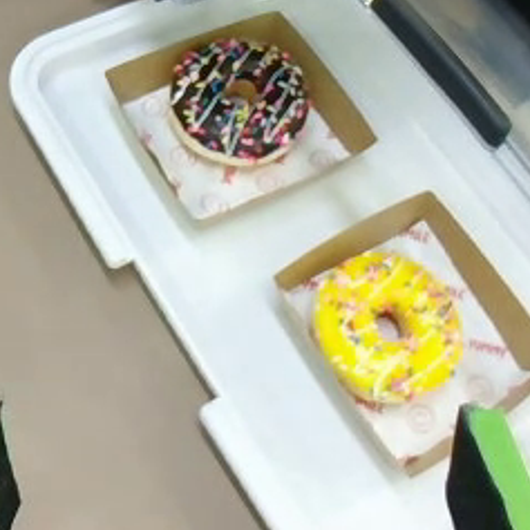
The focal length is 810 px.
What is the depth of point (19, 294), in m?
0.481
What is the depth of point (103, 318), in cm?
48.0
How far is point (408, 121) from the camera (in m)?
0.572
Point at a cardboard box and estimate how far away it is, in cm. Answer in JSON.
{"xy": [414, 432], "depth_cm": 45.1}
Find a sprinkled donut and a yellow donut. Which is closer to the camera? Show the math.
Sprinkled donut: pixel (240, 108), depth ≈ 52.5 cm
Yellow donut: pixel (374, 287), depth ≈ 46.7 cm
Compare the depths: 46.7 < 52.5
Closer: yellow donut
